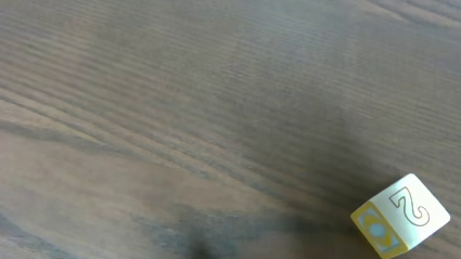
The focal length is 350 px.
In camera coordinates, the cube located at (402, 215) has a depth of 17.1 centimeters.
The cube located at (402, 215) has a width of 4.0 centimeters.
